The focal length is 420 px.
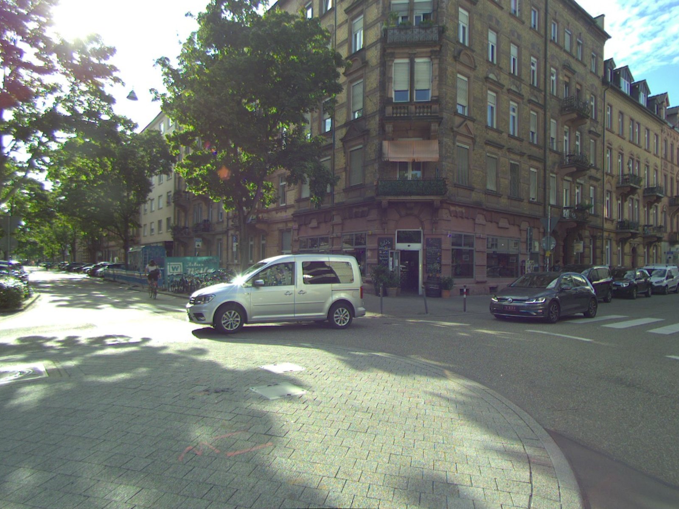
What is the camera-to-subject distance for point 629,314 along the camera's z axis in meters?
13.3

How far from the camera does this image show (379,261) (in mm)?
20054

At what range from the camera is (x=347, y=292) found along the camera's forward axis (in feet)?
33.7

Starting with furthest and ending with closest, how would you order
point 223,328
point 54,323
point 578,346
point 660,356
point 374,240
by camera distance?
1. point 374,240
2. point 54,323
3. point 223,328
4. point 578,346
5. point 660,356

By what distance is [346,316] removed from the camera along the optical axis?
10.4 metres

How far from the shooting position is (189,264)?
25.6m

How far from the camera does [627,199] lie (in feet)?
123

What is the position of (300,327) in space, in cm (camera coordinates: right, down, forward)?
(-91, 164, 976)

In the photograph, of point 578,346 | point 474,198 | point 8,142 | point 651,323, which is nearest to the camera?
point 578,346

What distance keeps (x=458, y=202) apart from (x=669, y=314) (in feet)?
31.6

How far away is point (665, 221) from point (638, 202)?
30.9 feet

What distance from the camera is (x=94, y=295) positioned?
60.8ft

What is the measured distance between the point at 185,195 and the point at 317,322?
35.6 m

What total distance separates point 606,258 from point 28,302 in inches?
1507

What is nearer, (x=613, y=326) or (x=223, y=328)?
(x=223, y=328)

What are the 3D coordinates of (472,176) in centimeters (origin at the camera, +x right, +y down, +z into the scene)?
(693, -390, 2189)

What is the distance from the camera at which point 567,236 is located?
29266mm

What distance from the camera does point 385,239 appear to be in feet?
67.1

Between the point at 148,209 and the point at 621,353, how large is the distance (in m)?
56.6

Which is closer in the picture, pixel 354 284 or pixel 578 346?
pixel 578 346

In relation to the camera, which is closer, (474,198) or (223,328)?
(223,328)

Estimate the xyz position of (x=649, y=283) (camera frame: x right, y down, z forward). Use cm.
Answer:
(1789, 162, 2446)

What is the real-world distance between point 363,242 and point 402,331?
11922 mm
